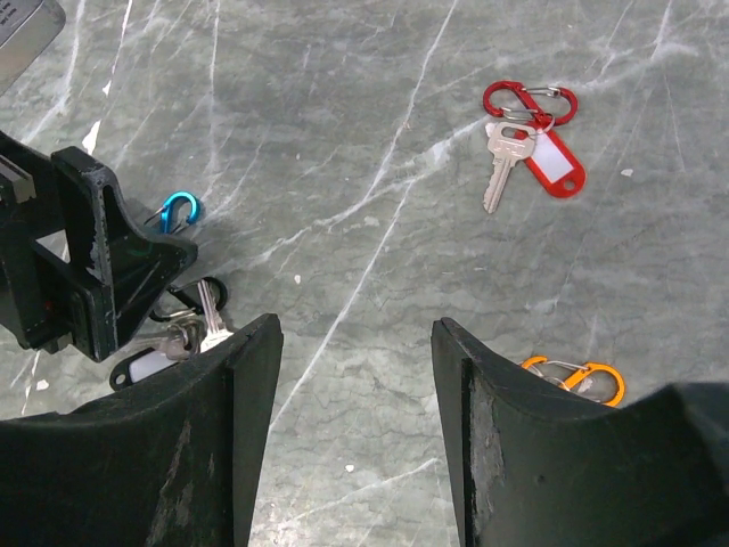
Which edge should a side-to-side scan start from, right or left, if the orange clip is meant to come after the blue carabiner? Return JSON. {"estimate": "left"}
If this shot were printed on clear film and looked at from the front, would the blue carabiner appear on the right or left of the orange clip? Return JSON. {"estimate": "left"}
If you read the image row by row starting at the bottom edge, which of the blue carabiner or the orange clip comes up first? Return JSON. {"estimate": "the orange clip"}
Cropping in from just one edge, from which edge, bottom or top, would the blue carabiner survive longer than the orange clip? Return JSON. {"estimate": "bottom"}
